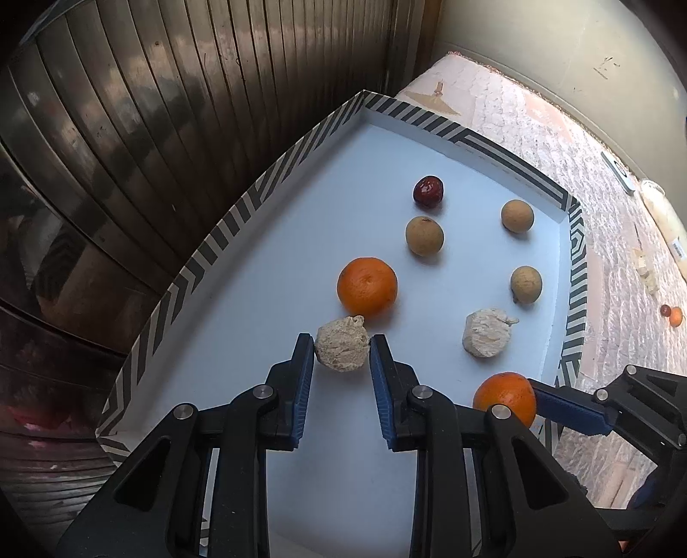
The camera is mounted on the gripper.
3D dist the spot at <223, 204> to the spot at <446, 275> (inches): 9.4
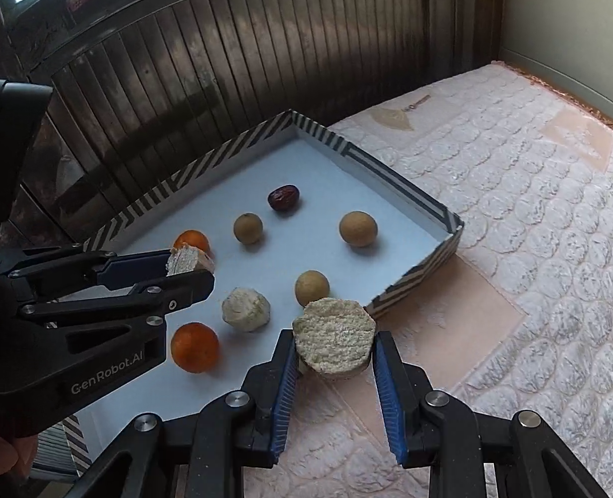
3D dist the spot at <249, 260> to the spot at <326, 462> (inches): 6.3
